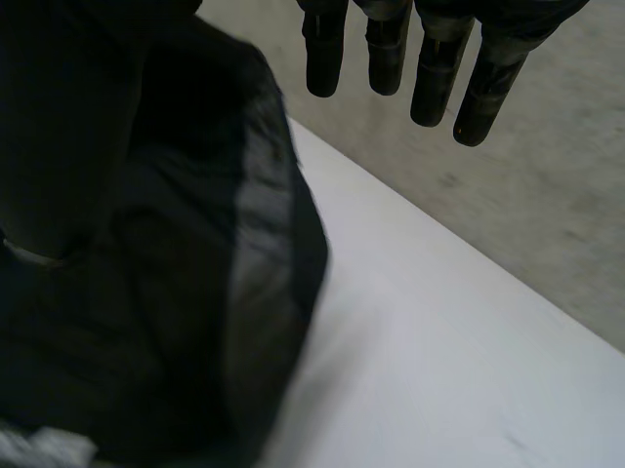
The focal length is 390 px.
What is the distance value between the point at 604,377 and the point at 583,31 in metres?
0.472

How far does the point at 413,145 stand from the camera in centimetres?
68.5

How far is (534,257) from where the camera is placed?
63.3cm

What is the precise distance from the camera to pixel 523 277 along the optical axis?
64.9cm

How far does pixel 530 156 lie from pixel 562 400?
362mm

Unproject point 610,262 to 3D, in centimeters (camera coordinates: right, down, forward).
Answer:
(46.1, 4.9, 58.2)

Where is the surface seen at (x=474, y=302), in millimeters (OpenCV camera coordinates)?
(214, 93, 497)

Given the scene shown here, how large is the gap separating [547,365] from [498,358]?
92mm

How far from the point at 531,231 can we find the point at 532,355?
243 millimetres

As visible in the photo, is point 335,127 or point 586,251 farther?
point 335,127

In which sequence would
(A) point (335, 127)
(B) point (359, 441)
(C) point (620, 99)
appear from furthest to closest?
(A) point (335, 127) > (C) point (620, 99) > (B) point (359, 441)

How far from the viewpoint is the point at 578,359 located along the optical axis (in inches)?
20.09

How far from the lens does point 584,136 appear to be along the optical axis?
21.99 inches

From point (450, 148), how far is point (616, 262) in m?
0.304

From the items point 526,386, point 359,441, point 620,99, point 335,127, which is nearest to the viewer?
point 359,441

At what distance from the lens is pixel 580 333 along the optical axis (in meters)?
0.588

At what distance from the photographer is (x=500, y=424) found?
33.2 centimetres

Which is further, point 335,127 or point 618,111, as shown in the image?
point 335,127

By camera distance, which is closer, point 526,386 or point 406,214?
point 526,386

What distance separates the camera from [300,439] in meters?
0.238

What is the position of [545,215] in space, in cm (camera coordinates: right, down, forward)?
(37.7, -2.4, 60.9)

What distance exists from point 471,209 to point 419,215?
0.089 m

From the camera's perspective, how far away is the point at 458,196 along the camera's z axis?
0.668 metres
